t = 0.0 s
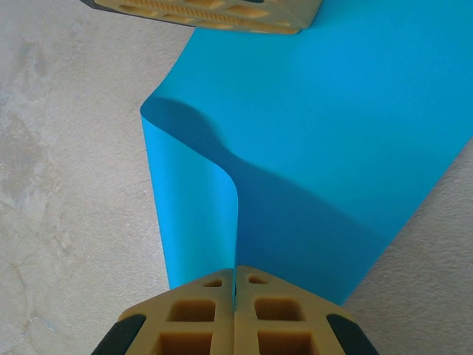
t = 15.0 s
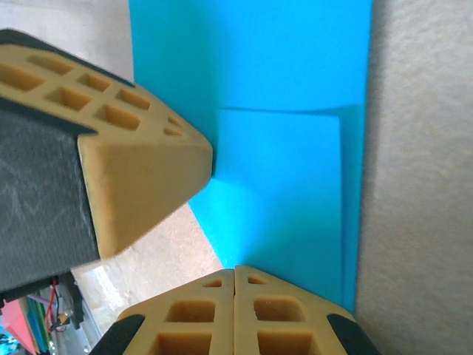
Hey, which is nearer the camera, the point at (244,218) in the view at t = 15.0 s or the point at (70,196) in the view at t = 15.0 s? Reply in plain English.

The point at (70,196) in the view at t = 15.0 s is closer to the camera.

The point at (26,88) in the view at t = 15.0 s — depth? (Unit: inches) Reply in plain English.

It's roughly 2.8 inches from the lens.

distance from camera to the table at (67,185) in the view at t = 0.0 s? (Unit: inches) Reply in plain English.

5.7 inches.

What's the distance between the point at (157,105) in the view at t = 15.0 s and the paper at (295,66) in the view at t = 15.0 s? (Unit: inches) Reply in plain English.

Approximately 2.0 inches.

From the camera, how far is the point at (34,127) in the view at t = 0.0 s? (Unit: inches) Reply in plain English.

Maybe 6.2 inches.

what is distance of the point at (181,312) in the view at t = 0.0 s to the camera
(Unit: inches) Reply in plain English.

It's roughly 2.9 inches from the lens.

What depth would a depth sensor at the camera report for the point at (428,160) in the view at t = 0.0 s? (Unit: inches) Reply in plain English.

Somewhere near 2.9 inches.

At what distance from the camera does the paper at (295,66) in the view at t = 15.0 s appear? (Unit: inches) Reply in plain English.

It's roughly 2.5 inches from the lens.

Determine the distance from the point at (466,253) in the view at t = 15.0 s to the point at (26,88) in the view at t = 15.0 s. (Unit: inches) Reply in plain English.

roughly 3.9 inches

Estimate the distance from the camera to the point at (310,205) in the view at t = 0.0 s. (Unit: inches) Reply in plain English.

3.3 inches.

